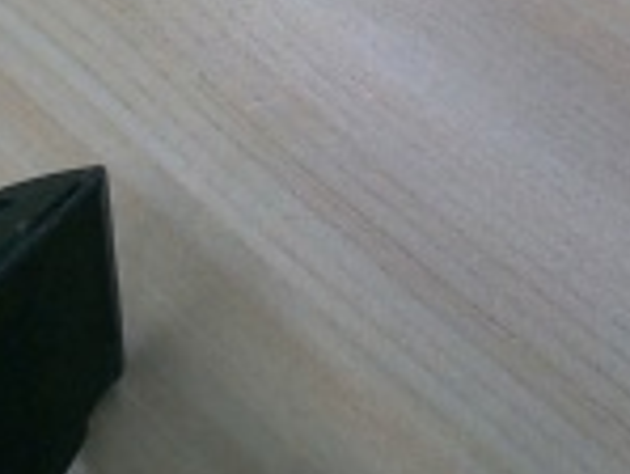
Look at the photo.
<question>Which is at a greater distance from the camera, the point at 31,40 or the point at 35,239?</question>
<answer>the point at 31,40</answer>
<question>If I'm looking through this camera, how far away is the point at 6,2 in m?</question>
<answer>0.12 metres</answer>
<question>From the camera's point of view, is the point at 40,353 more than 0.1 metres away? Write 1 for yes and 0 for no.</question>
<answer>0</answer>
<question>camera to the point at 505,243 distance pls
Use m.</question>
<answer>0.10 metres</answer>
